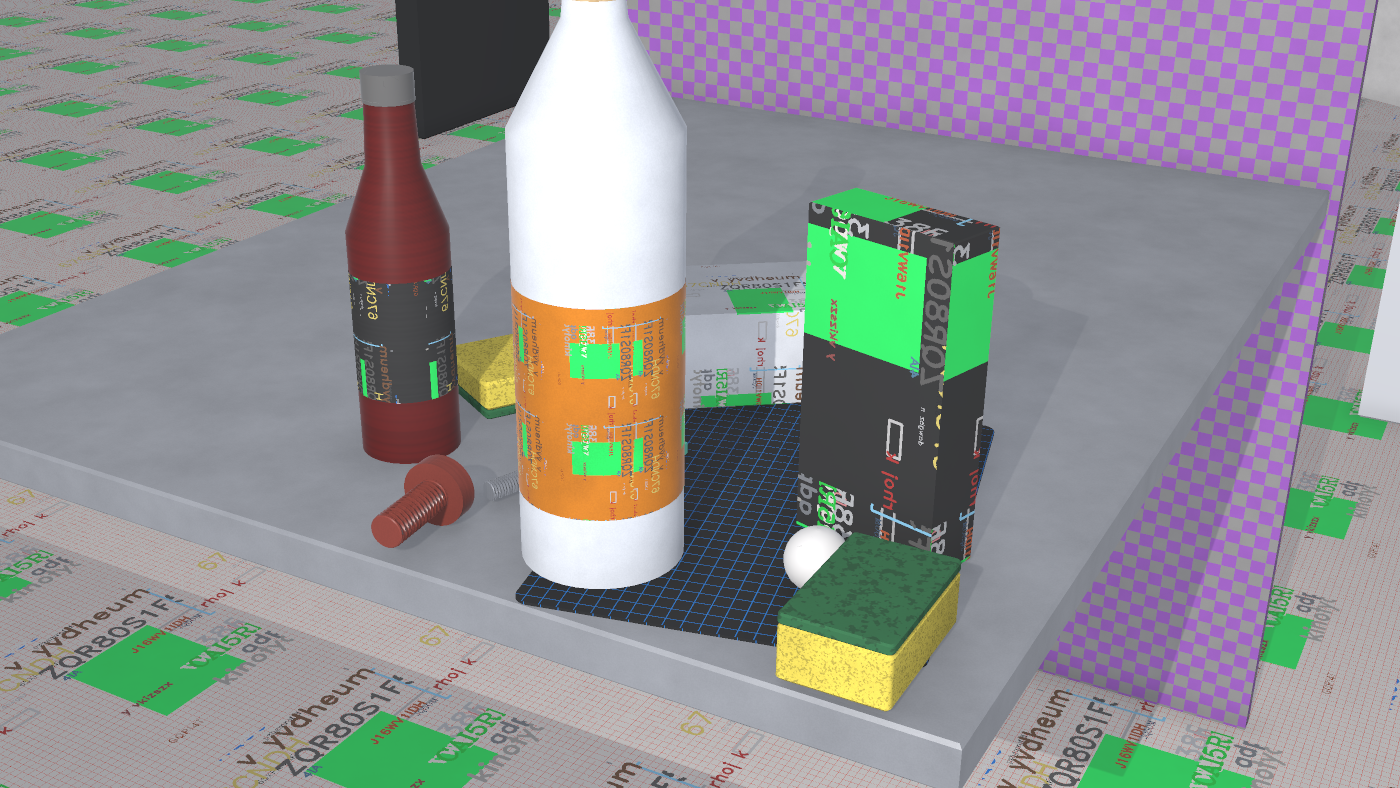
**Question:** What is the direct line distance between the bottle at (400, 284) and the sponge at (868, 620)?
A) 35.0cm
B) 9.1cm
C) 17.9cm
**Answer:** A) 35.0cm

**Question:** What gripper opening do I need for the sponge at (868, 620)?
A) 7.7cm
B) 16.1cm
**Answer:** A) 7.7cm

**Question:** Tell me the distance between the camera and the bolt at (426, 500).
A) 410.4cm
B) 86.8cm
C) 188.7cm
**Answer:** B) 86.8cm

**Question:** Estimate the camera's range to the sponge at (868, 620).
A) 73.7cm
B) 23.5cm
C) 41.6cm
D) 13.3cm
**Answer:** A) 73.7cm

